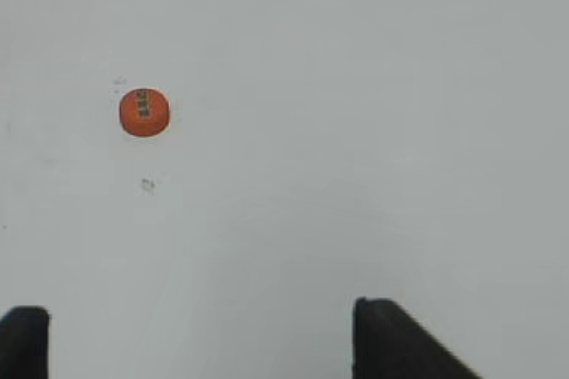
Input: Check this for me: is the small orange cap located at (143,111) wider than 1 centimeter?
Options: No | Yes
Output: Yes
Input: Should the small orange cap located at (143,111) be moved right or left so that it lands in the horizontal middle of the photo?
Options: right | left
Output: right
